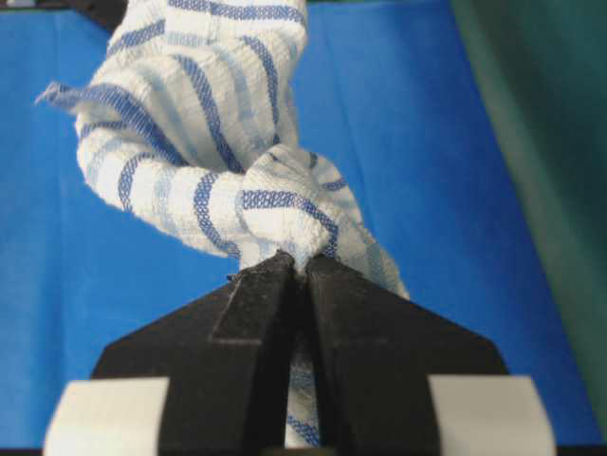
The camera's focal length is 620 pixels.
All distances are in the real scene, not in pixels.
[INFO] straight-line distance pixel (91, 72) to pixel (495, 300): 43.9 centimetres
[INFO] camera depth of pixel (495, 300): 54.4 centimetres
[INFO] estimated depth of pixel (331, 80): 63.4 centimetres
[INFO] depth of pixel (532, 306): 54.4 centimetres
